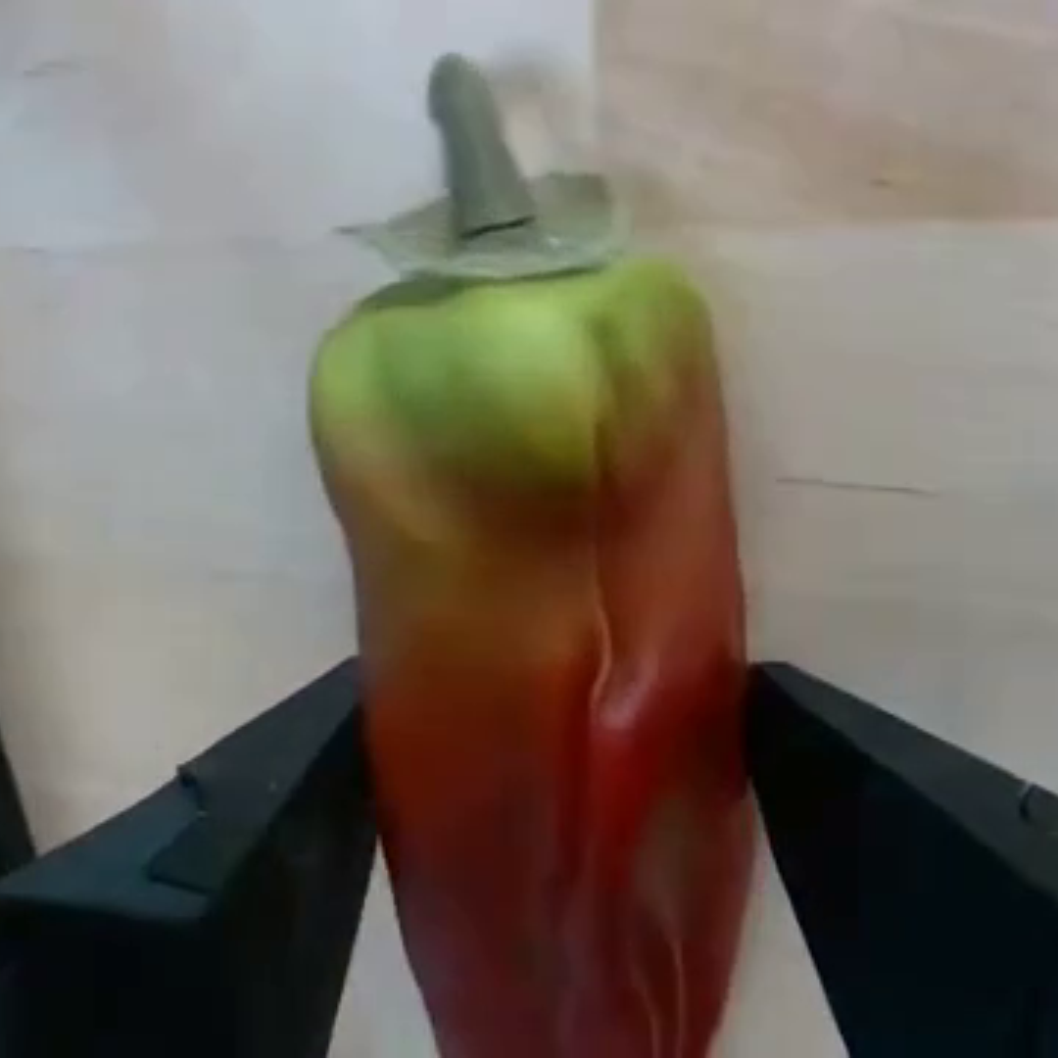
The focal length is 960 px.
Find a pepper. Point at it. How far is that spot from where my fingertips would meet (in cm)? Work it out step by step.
Where the fingertips would meet: pixel (588, 704), depth ≈ 11.0 cm
Pepper: pixel (515, 392), depth ≈ 8.1 cm
Ahead = object depth - fingertip depth = 8.1 - 11.0 = -2.9 cm
Right of the fingertips ≈ -0.9 cm
Down from the fingertips ≈ -3.1 cm
Distance = √(ahead² + right² + down²) = √((-2.9)² + (-0.9)² + (-3.1)²) = 4.3 cm
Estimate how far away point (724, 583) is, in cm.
9.3
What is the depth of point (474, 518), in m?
0.084
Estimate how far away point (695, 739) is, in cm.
9.4
